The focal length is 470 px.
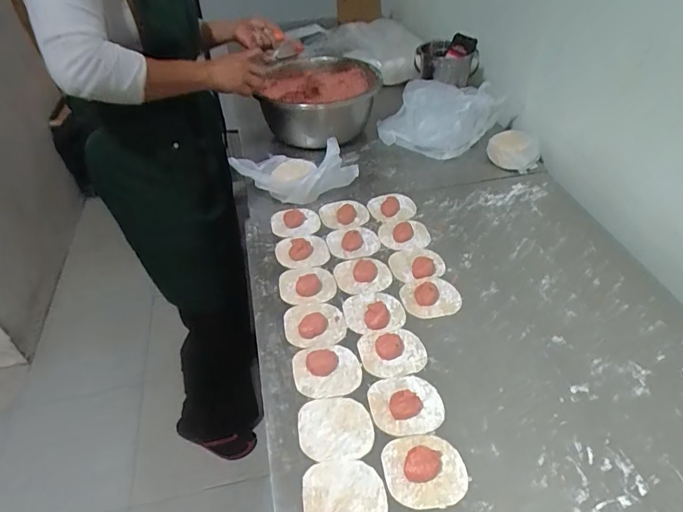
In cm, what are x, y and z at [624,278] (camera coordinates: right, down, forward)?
(42.8, 3.3, 71.2)

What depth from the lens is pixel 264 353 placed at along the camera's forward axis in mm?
638

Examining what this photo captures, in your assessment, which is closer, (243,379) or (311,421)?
(311,421)

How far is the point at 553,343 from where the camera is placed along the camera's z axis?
2.090 ft

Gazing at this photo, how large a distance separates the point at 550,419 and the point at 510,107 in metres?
0.730

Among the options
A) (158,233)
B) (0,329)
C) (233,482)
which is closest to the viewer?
(158,233)

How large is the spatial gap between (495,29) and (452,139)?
0.926ft

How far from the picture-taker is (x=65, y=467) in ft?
4.790

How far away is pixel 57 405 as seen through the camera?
156.9 cm

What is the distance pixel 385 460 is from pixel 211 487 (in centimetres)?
95.3

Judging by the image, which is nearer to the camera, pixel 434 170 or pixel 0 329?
pixel 434 170

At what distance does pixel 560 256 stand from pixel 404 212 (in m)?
0.268

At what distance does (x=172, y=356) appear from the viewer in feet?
4.978

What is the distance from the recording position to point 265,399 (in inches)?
23.10

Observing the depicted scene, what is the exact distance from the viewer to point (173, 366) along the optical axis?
1493 mm

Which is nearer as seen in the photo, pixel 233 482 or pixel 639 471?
pixel 639 471

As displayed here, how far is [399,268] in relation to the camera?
74.4cm

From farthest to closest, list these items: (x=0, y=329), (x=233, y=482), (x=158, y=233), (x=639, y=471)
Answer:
(x=0, y=329)
(x=233, y=482)
(x=158, y=233)
(x=639, y=471)

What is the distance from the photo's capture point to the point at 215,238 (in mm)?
1151

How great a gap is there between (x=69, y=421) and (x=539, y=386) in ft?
5.057

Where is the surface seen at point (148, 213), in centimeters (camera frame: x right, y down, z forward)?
(-45.3, -10.0, 109.1)

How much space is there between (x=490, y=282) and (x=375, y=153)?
41.0 centimetres

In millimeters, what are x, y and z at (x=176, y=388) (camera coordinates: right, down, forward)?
(-508, 410, 1430)
